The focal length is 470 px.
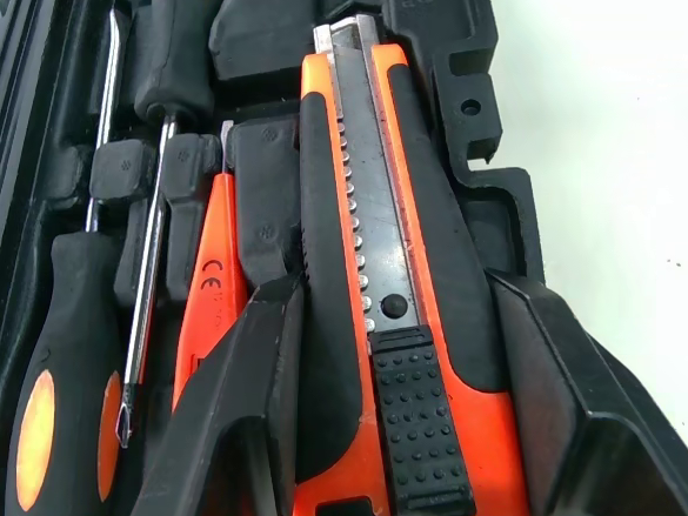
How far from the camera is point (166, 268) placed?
0.130 metres

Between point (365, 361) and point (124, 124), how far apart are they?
0.390 ft

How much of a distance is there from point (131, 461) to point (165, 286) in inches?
1.81

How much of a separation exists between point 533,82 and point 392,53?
51 mm

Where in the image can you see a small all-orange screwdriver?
(208, 296)

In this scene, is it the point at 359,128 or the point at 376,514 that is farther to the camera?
the point at 359,128

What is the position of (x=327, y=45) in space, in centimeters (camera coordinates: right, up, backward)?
(-0.5, 6.3, -13.7)

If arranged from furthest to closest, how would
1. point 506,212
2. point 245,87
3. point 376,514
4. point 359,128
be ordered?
point 245,87, point 359,128, point 506,212, point 376,514

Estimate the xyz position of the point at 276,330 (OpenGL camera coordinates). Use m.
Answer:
(-0.011, -0.013, -0.080)

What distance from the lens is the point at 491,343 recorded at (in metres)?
0.092

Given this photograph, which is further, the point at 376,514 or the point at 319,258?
the point at 319,258

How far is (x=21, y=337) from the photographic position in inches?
5.04

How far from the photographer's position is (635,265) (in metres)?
0.123

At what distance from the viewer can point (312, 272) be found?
0.351ft

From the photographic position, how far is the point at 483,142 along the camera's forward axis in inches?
4.32

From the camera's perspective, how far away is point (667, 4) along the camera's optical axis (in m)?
0.148

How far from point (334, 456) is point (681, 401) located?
88 millimetres

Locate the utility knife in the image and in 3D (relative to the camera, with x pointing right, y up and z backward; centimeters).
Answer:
(383, 321), at (0.8, -1.3, -9.8)

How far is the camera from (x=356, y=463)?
83 millimetres
